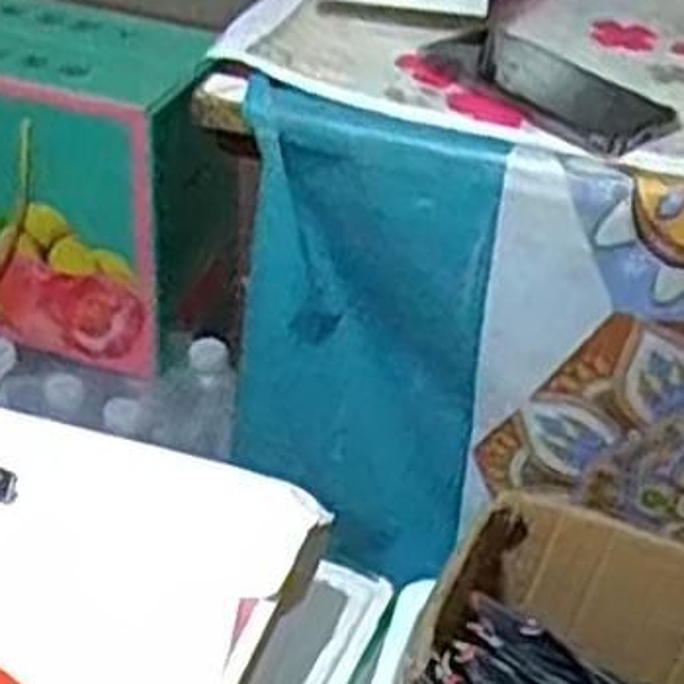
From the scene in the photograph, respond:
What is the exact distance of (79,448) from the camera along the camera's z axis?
1.893ft

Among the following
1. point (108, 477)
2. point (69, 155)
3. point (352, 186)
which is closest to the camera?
point (108, 477)

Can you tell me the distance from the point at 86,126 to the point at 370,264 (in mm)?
260

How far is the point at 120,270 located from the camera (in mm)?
1045

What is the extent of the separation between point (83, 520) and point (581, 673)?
349 millimetres

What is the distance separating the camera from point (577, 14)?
918 mm

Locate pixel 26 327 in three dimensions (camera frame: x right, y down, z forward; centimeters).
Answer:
(-26.0, -1.0, 110.4)

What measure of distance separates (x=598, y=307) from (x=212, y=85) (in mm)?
275

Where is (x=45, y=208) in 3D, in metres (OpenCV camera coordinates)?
(-0.226, -0.099, 1.037)

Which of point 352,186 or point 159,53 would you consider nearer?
point 352,186

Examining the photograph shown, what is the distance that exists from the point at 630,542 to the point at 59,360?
502 mm

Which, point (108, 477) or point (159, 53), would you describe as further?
point (159, 53)

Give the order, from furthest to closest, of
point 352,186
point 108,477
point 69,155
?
point 69,155, point 352,186, point 108,477

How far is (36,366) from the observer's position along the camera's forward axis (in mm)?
1100

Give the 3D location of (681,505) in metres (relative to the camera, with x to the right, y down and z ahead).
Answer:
(0.228, 0.110, 0.880)

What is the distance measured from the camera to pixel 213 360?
114.0cm

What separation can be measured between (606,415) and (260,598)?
41.0 cm

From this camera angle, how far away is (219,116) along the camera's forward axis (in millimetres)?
841

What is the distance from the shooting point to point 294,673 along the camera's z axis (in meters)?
0.997

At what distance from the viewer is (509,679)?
0.735m

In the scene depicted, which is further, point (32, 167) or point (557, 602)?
point (32, 167)

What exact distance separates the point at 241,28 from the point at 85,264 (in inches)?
9.65

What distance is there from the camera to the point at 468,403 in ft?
2.944
